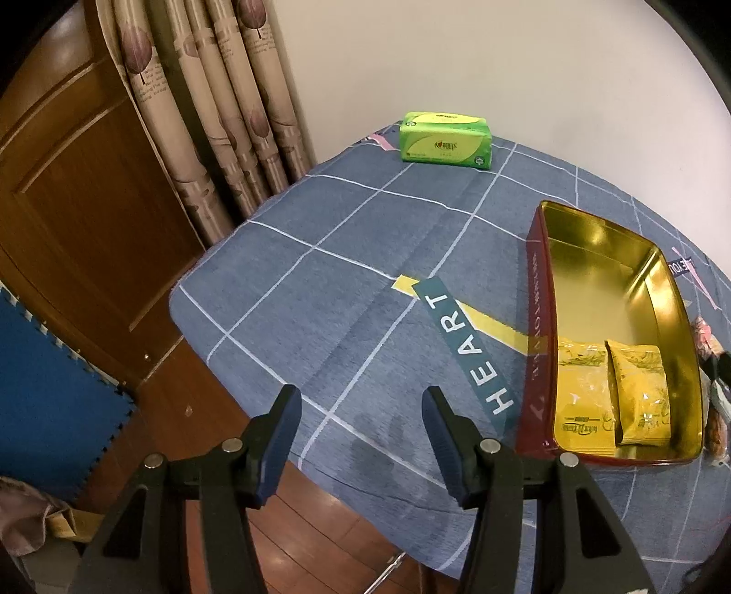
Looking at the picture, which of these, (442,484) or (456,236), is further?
(456,236)

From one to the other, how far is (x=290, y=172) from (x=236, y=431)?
2.611 feet

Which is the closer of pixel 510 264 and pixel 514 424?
pixel 514 424

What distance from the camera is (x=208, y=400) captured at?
0.757 metres

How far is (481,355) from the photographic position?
0.195 metres

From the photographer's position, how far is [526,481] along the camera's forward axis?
5.9 cm

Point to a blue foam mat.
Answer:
(41,402)

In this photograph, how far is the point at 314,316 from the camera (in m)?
0.234

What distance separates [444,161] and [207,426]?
0.887m

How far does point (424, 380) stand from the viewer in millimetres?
190

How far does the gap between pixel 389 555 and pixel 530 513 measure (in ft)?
1.849

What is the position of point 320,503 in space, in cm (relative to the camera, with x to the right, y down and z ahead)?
(-9.8, 46.2, 57.3)

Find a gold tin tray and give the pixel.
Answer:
[667,293]

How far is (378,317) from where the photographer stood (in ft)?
0.735

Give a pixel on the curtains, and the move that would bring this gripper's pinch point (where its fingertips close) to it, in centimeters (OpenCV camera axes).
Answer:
(219, 110), offset (-35.4, -55.2, 36.9)

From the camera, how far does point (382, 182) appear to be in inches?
13.58

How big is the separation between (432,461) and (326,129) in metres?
0.822

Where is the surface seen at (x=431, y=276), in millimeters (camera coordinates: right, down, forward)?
(63, -35, 240)

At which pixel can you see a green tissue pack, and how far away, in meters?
(446,144), 0.330 meters

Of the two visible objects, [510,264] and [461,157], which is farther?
[461,157]

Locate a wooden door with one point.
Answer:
(82, 220)

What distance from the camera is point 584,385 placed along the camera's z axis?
0.488 feet
